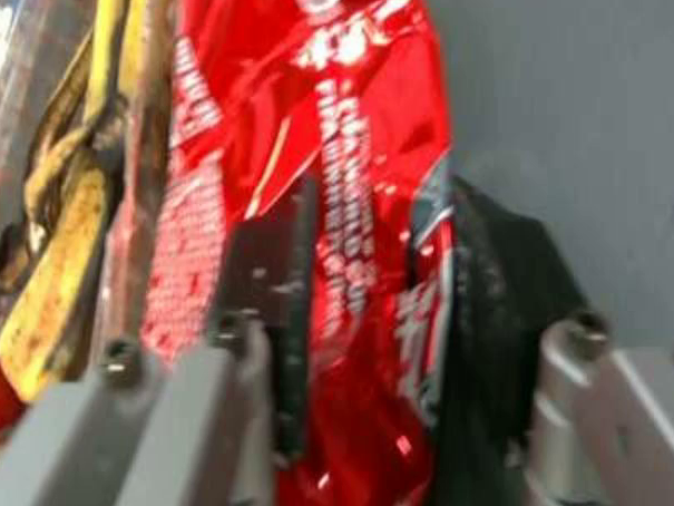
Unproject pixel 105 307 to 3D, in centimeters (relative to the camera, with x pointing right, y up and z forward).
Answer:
(-6.4, -1.1, 15.0)

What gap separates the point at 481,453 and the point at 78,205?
0.133 metres

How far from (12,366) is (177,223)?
0.231ft

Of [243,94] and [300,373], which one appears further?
[243,94]

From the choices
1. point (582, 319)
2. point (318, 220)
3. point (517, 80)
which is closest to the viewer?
point (582, 319)

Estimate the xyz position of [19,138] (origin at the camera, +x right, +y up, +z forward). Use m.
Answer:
(-0.117, 0.031, 0.194)

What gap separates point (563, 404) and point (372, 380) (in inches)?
1.29

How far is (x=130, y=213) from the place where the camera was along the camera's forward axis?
151 millimetres

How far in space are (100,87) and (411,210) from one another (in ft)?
0.410

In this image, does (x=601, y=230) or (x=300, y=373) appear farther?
(x=601, y=230)

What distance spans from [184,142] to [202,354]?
0.077 metres

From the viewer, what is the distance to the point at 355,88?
109 millimetres

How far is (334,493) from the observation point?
9.7cm

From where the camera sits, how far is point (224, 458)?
0.072m

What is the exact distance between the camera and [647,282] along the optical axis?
4.15 inches

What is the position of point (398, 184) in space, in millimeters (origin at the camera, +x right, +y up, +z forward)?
(12, 10, 105)

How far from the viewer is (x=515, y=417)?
91 mm

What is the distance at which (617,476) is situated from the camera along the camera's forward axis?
7.5cm

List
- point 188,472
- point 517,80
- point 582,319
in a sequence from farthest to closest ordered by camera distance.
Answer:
point 517,80
point 582,319
point 188,472

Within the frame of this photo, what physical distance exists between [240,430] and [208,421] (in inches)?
0.49

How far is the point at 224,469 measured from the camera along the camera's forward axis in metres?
0.072

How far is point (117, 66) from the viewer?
0.580 feet

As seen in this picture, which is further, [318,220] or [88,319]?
[88,319]
